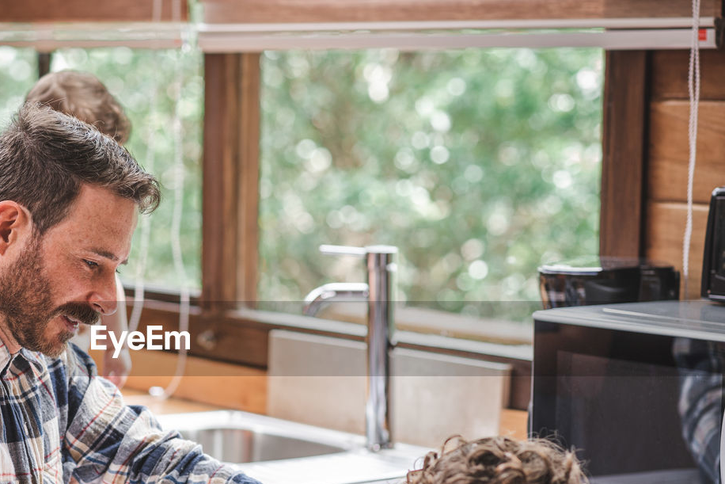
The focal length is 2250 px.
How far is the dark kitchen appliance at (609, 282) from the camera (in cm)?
258.9
